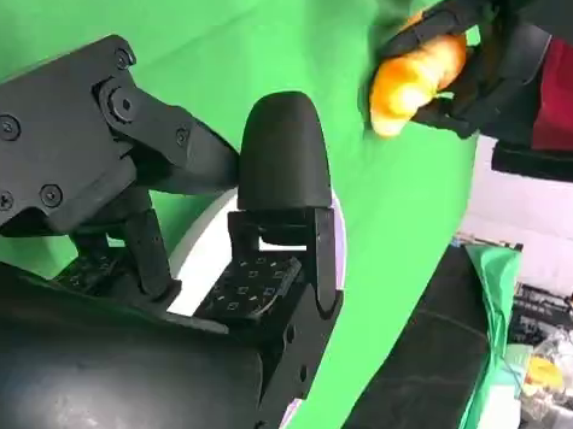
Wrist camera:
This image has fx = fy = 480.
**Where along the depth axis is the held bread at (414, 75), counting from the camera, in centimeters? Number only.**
34.8

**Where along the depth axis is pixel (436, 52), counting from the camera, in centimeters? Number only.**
35.2

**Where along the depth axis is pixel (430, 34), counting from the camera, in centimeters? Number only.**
34.5

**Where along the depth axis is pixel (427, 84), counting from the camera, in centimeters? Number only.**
35.0

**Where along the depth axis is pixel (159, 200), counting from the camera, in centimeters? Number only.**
21.5

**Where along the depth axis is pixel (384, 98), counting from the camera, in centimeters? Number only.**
36.3

